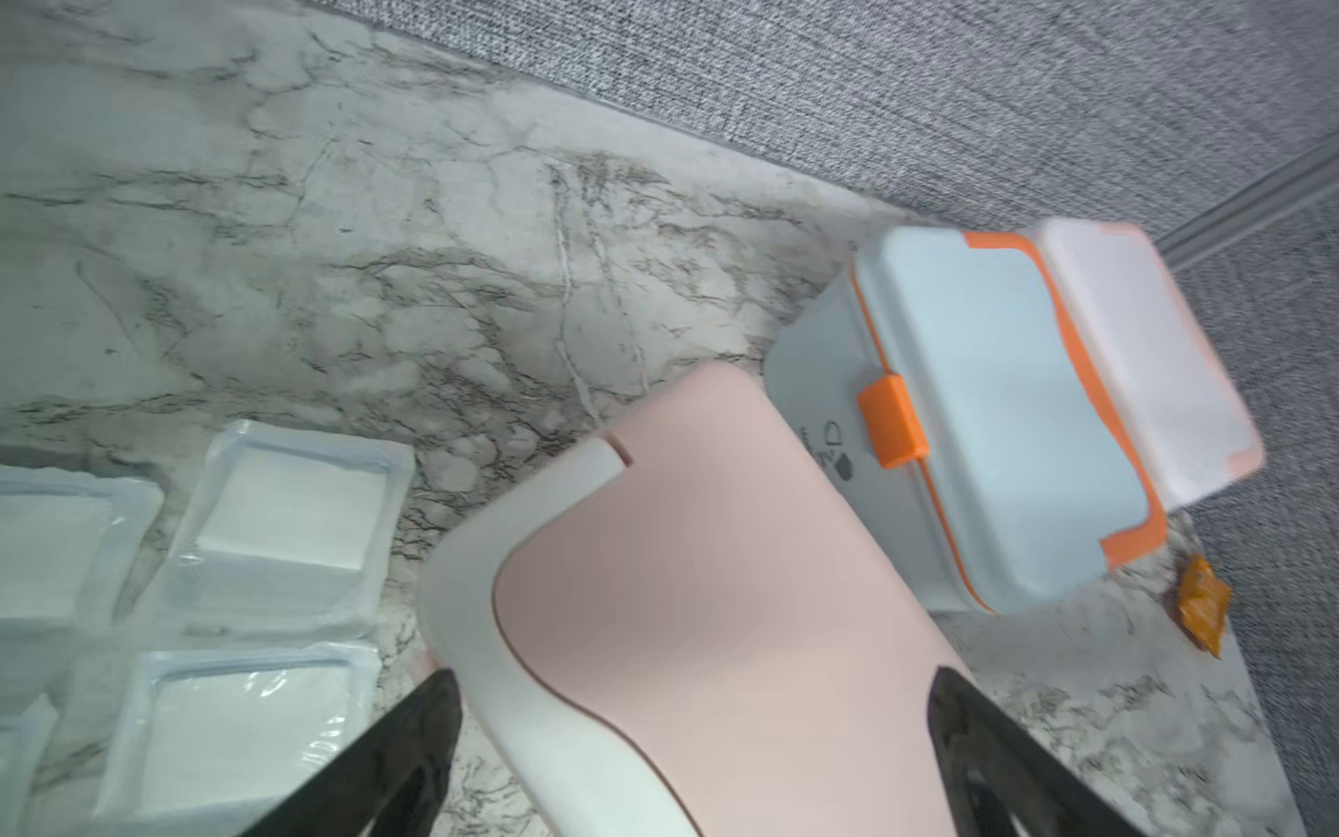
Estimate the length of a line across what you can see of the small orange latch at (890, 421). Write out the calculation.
Physical size ~ 4.6 cm
Edge pixels: (875, 381), (906, 462)
Apparent size = sqrt((906 - 875)**2 + (462 - 381)**2) = 87 px
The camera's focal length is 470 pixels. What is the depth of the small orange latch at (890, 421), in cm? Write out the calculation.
Distance from the camera = focal length * physical size / apparent size = 470 * 4.6 / 87 = 24.9 cm
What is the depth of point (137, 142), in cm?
28.6
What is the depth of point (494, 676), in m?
0.14
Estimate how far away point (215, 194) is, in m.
0.29
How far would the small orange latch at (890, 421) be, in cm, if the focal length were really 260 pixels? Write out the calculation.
Distance from the camera = focal length * physical size / apparent size = 260 * 4.6 / 87 = 13.7 cm
